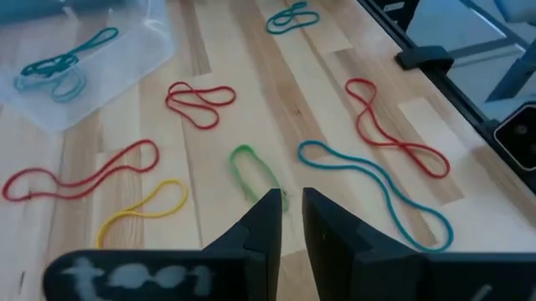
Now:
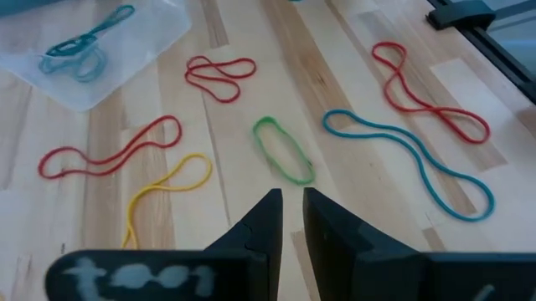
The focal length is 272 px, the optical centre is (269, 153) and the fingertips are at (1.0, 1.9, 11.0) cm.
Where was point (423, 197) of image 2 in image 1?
[390, 229]
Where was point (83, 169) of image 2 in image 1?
[53, 192]
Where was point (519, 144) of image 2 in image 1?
[475, 179]
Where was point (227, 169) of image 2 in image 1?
[202, 196]
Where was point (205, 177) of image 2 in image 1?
[180, 204]
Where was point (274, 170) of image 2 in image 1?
[248, 199]
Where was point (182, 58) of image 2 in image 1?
[165, 82]
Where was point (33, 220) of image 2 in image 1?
out of view
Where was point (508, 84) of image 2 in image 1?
[466, 124]
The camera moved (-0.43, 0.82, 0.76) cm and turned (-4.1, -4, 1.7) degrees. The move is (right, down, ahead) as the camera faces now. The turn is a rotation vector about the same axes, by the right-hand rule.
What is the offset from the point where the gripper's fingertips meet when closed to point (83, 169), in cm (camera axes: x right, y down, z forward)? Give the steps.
In image 1: (53, 192)
Lens distortion: small
With the camera's turn undone = (53, 192) rotated by (4.1, 4, -1.7) degrees = (85, 177)
Shift in y = 177 - 169 = 8 px, too small to triangulate
Depth ≈ 25.6 cm
Right of the camera ≈ -17.7 cm
Down from the camera ≈ 1.5 cm
From the fingertips = (right, down, depth) - fingertips = (-17.7, 1.5, 25.6) - (1.0, 1.9, 11.0) = (-18.7, -0.4, 14.6) cm
Between the fingers? no
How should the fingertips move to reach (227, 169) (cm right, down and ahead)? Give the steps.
In image 1: (202, 196)
Lens distortion: small
With the camera's turn undone = (202, 196) rotated by (4.1, 4, -1.7) degrees = (223, 177)
Shift in y = 177 - 169 = 8 px, too small to triangulate
Depth ≈ 23.6 cm
Right of the camera = (x - centre x) · depth / focal length = (227 - 269) · 23.6 / 272 = -3.6 cm
Down from the camera = (y - centre y) · depth / focal length = (169 - 153) · 23.6 / 272 = 1.4 cm
From the fingertips = (right, down, depth) - fingertips = (-3.6, 1.4, 23.6) - (1.0, 1.9, 11.0) = (-4.6, -0.5, 12.6) cm
Between the fingers? no
